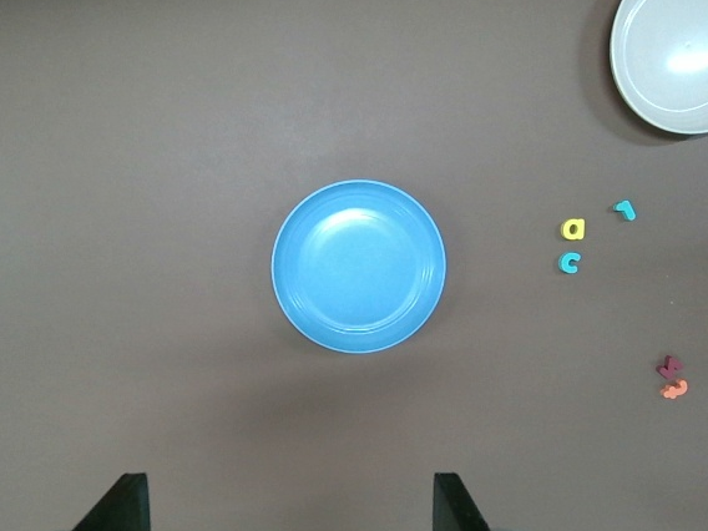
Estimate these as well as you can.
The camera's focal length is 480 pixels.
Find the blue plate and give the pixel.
(358, 264)
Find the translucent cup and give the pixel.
no translucent cup in this image
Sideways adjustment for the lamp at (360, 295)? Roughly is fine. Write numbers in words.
no lamp visible
